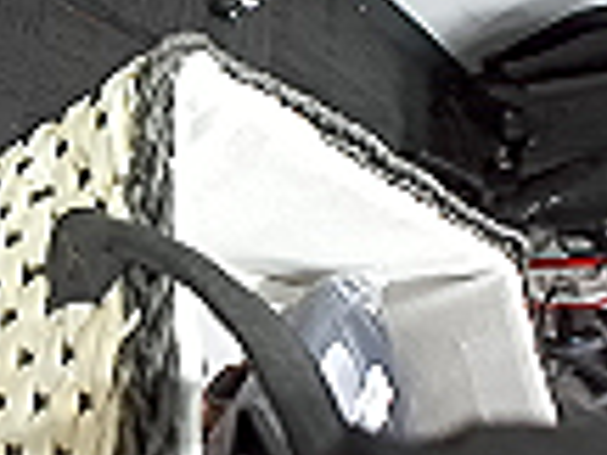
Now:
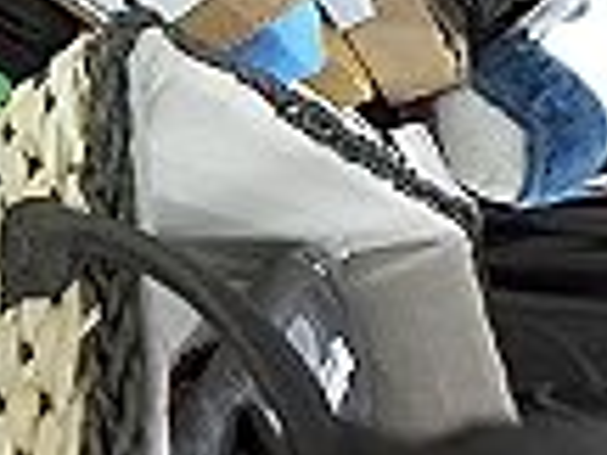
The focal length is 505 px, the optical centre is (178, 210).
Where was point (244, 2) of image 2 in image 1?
out of view
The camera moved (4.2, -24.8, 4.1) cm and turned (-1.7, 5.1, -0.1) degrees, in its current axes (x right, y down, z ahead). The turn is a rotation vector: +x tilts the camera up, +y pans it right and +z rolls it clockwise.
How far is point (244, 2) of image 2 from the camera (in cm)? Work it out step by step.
In image 1: out of view, so can't triangulate
Estimated depth ~ 31.8 cm
